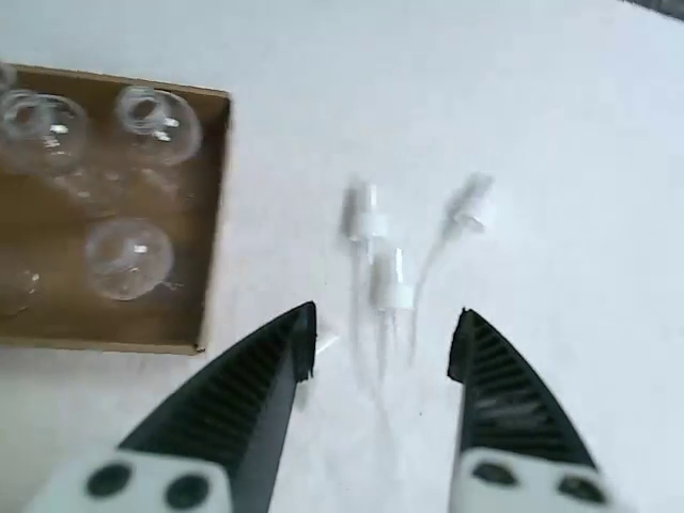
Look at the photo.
The spot at pixel (502, 480) is how far from the camera? Report lengths in cm. Digits only.
Answer: 7.4
Depth ordering question: the spot at pixel (620, 157) in front of the spot at pixel (176, 223) relative to the camera? True or false?
Answer: false
The spot at pixel (154, 491) or the spot at pixel (114, 190): which one is farther away from the camera?
Answer: spot at pixel (114, 190)
If I'm looking through this camera, how far away is the spot at pixel (258, 285)? Report lengths in cm. Digits only.
Answer: 33.9
camera to the spot at pixel (543, 224) distance pls
Report lengths in cm. Digits only.
Answer: 38.6
